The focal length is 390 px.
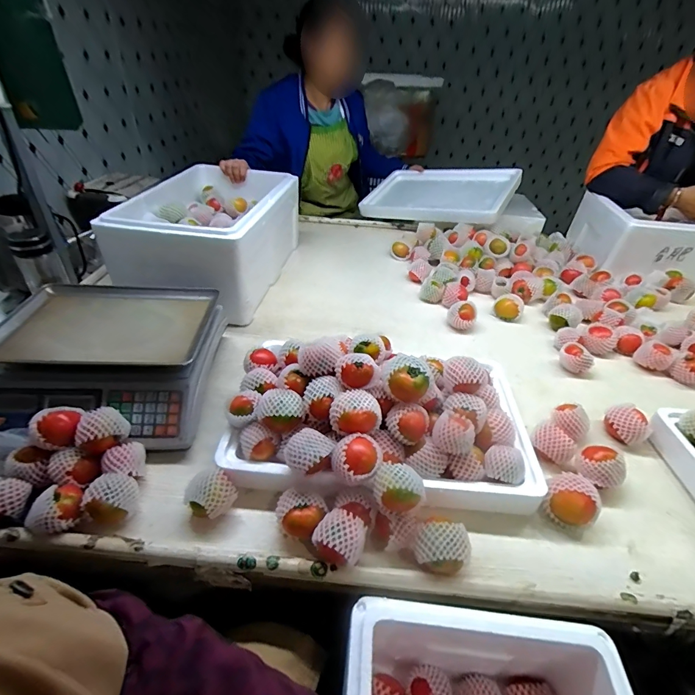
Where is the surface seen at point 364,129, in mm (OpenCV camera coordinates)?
(74, -932, 1662)

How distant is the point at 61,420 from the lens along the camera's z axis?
0.550 meters

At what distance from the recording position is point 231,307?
32.63 inches

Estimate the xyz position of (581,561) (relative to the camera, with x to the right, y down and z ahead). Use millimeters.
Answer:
(312, 285, 517)

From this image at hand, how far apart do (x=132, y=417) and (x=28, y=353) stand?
236mm

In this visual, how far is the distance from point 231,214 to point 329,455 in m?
0.822

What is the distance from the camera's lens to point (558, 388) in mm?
813

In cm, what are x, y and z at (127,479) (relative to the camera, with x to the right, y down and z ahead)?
(-30.2, 18.1, 53.3)

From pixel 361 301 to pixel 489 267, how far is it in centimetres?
42.0

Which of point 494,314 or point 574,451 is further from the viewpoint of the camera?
point 494,314

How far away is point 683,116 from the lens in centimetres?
120.0

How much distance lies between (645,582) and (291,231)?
110.3cm

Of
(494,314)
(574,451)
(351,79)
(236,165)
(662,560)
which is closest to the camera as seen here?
(662,560)

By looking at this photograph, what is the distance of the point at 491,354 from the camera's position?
2.883 feet

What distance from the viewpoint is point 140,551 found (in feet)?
1.592

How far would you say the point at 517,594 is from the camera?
1.528ft

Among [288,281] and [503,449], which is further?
[288,281]

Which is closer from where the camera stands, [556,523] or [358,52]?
[556,523]

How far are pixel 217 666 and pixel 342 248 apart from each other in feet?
3.669

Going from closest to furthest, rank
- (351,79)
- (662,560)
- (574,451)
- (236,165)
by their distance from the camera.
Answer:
(662,560) < (574,451) < (236,165) < (351,79)

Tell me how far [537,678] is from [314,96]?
64.88 inches

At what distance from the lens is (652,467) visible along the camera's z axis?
657mm

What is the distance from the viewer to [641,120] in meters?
1.186
